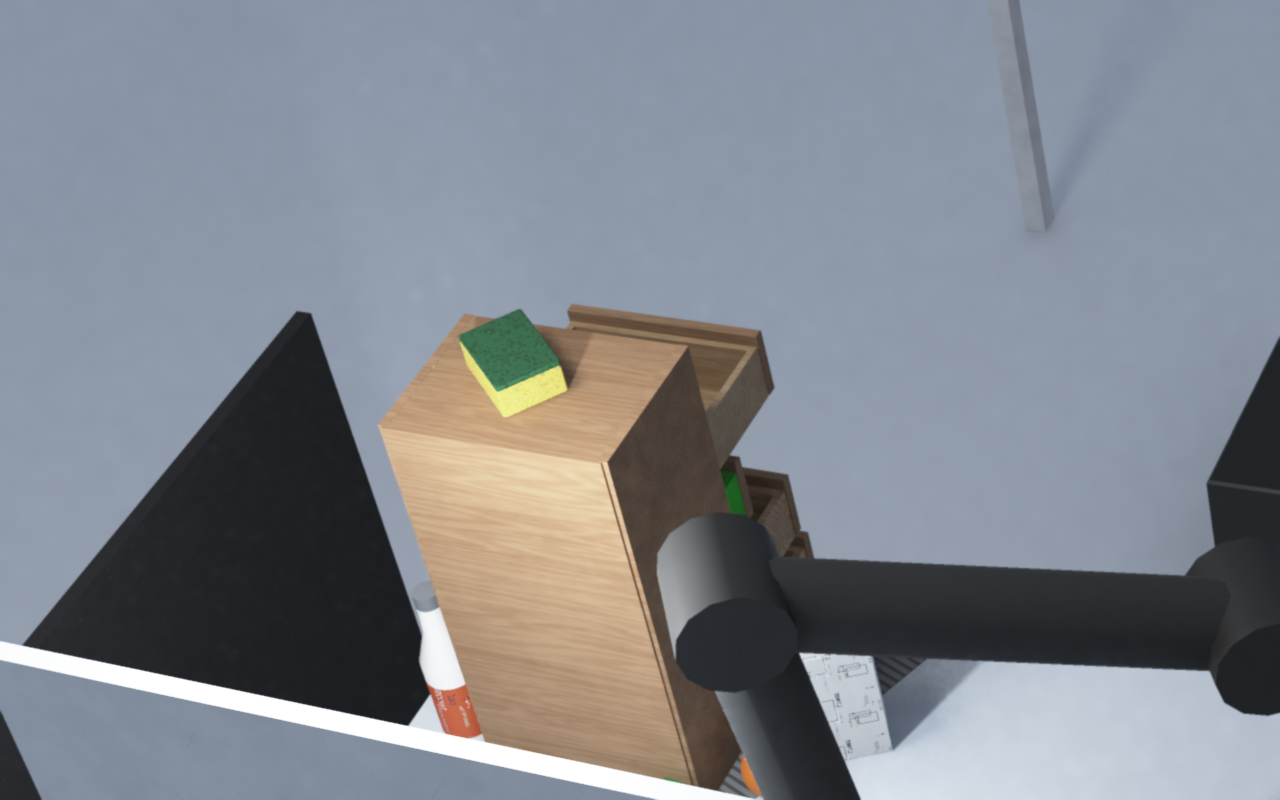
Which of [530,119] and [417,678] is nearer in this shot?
[417,678]

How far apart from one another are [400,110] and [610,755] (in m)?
3.120

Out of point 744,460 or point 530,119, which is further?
point 530,119

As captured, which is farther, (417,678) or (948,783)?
(417,678)

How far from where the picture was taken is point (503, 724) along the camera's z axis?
3.424 m

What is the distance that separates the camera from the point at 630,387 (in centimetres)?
315.6

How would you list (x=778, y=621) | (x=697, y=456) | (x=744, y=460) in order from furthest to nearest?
(x=744, y=460) → (x=697, y=456) → (x=778, y=621)

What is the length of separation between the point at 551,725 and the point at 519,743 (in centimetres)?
6.4

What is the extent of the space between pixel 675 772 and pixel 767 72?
2988 mm

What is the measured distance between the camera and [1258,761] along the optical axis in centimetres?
325.8

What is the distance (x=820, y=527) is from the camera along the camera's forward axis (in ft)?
16.692

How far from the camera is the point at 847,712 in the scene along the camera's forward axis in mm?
3339

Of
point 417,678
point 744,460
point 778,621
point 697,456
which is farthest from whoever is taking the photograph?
point 744,460

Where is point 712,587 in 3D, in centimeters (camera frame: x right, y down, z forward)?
(6.1, 15.8, 271.1)

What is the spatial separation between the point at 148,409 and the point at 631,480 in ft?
8.972

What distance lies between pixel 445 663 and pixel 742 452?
1916mm

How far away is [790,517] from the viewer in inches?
137.58

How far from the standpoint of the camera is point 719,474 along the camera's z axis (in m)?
3.287

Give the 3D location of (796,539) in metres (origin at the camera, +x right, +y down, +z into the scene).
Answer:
(0.172, 0.153, 3.533)

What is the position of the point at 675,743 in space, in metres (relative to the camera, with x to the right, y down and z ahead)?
(0.036, 0.352, 3.307)

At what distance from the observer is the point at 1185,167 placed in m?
5.626

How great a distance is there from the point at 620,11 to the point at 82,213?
3.725 feet

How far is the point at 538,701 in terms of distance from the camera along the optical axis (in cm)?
336.8
